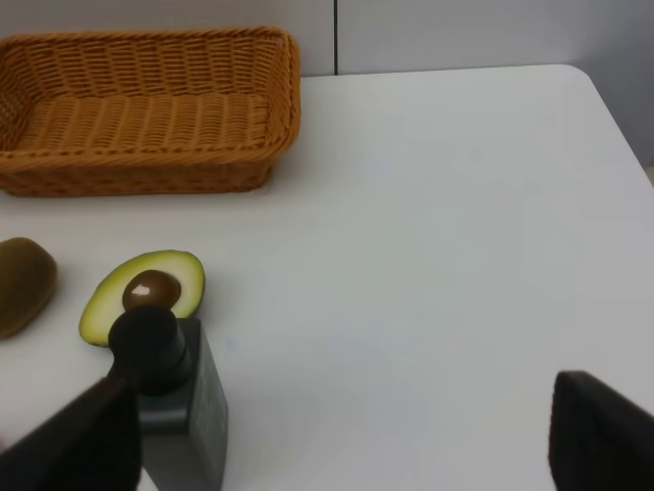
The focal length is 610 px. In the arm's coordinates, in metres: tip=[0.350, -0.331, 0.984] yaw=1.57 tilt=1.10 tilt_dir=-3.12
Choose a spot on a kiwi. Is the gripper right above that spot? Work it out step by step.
Kiwi: at (28, 270)
Going straight down, the gripper lands: below the picture
Offset right in the picture ≈ -0.233 m
Offset up in the picture ≈ 0.235 m
Picture right, in the arm's axes = (cos(yaw), sin(yaw)) = (cos(1.57), sin(1.57)) = (0.001, 1.000)
Picture up, in the arm's axes = (-sin(yaw), cos(yaw)) = (-1.000, 0.001)
Move = offset right × picture right + offset up × picture up = -0.233 × (0.001, 1.000) + 0.235 × (-1.000, 0.001) = (-0.235, -0.233) m
Target = tip + move = (0.350, -0.331) + (-0.235, -0.233) = (0.115, -0.564) m
Distance to move = √((-0.235)² + (-0.233)²) = 0.331 m
Lined up (within 0.02 m)? 0.331 ≥ 0.02, so no
